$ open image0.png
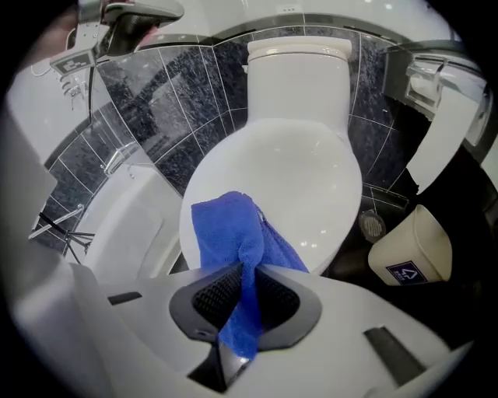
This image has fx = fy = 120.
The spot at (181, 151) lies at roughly 45.2 centimetres from the camera.
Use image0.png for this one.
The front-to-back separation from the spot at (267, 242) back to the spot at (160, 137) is 23.2 centimetres.
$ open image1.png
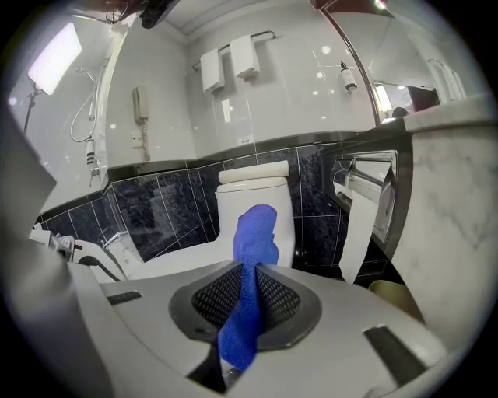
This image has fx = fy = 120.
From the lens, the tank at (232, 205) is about 57.1 centimetres away.
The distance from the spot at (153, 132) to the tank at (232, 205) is 60.6 centimetres.
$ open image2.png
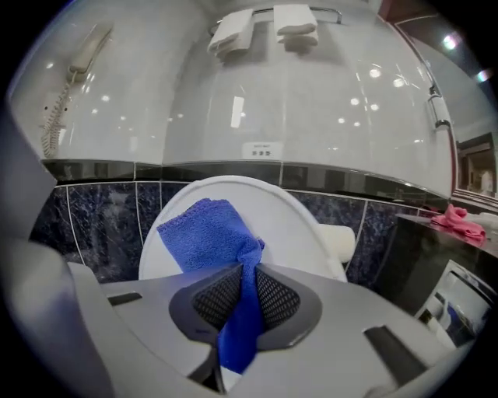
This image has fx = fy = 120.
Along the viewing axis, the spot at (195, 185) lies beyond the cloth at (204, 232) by 2.6 centimetres.
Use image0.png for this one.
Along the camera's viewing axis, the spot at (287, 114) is 37.1 centimetres out.
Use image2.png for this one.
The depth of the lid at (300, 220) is 9.7 centimetres.
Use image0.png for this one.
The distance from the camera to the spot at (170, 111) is 34.0 centimetres.
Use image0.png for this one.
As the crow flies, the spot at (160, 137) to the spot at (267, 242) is 50.5 centimetres.
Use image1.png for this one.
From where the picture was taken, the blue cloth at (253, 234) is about 11.6 centimetres away.
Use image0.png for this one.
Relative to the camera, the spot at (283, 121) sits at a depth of 31.4 centimetres.
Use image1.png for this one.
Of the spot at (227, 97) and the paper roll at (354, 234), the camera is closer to the paper roll at (354, 234).
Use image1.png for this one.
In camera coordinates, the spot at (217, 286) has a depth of 6.9 centimetres.
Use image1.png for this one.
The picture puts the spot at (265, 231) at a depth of 11.9 centimetres.
